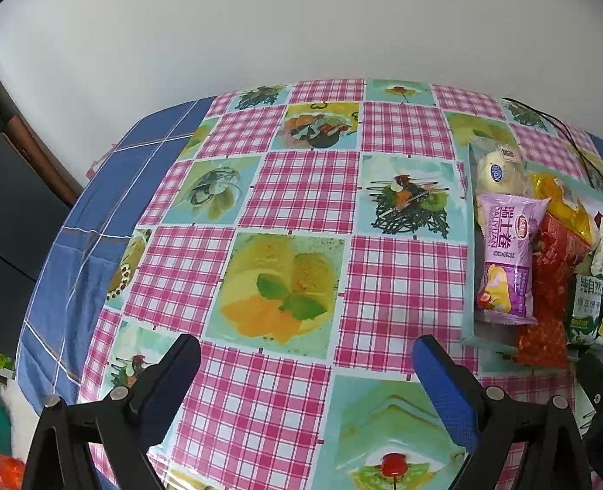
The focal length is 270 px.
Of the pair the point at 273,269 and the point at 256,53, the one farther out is the point at 256,53.
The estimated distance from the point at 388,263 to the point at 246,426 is 7.4 inches.
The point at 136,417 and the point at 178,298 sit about 8.5 inches from each other.
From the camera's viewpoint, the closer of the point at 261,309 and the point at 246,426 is the point at 246,426.
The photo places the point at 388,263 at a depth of 9.2 inches.
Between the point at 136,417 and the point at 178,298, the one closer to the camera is the point at 136,417.
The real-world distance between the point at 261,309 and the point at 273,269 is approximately 1.6 inches.
